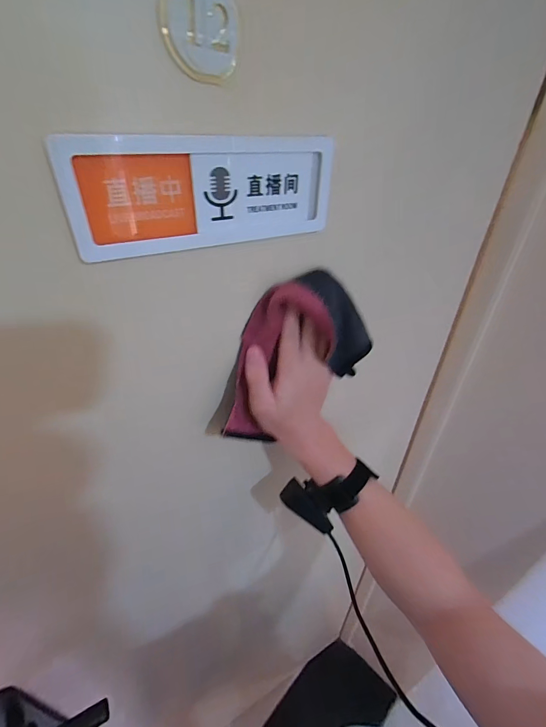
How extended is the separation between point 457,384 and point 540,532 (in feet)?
1.006

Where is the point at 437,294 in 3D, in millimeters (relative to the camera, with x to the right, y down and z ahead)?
(259, -109, 524)

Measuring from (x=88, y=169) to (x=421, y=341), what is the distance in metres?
0.528

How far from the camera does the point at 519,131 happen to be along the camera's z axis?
0.378m

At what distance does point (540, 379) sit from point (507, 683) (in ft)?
1.319

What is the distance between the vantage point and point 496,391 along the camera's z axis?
1.945ft

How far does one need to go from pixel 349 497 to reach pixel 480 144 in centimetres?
45.4

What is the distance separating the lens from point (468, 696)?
0.297 meters

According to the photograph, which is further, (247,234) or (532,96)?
(532,96)

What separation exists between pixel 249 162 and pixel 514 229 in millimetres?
387

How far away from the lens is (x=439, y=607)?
33.9 cm

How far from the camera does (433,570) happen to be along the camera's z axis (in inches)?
14.10

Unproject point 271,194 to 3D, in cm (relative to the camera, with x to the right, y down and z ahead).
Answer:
(-0.1, -13.2, 26.0)

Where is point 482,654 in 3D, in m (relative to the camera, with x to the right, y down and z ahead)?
(0.192, 0.267, 0.305)

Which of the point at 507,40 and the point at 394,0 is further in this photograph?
the point at 394,0

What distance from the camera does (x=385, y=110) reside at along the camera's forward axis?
1.454ft

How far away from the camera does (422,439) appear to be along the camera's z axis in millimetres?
677

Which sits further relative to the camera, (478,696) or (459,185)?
(459,185)

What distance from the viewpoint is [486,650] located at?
1.003ft

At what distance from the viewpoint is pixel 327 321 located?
303mm

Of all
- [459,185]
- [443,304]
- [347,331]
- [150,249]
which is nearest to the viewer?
[150,249]

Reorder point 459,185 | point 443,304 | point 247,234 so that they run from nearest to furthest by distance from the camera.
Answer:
point 247,234 < point 459,185 < point 443,304

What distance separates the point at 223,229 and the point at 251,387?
0.150 meters
